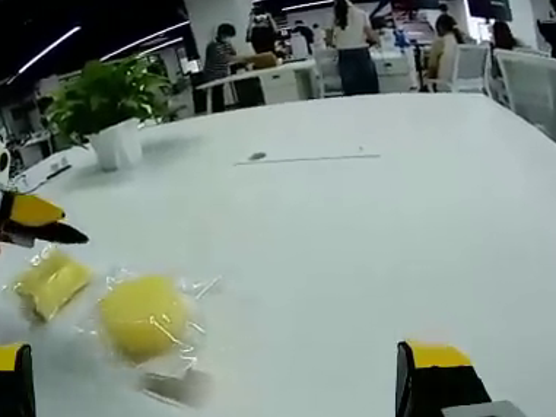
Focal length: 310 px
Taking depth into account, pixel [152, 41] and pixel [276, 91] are 3640 millimetres apart.
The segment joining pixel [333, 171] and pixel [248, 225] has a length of 187 millimetres.
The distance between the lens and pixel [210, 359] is 228 millimetres.
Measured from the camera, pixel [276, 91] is 3111 millimetres away.
